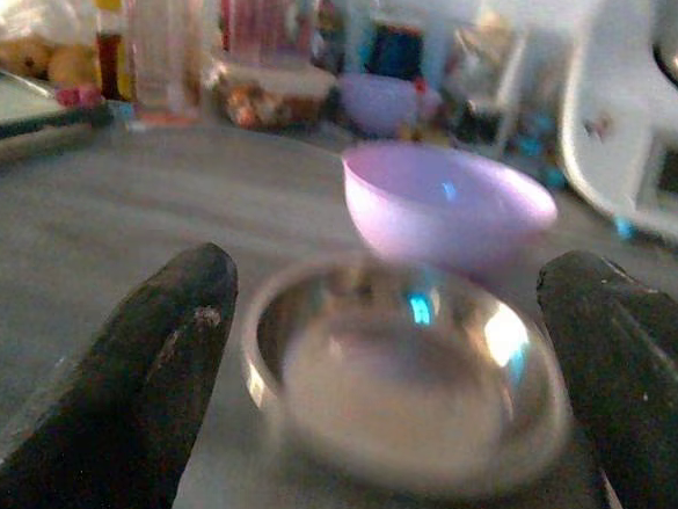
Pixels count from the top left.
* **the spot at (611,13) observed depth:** 44cm
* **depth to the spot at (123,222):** 33cm
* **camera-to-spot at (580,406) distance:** 8cm
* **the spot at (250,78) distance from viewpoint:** 54cm
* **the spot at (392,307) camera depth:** 23cm
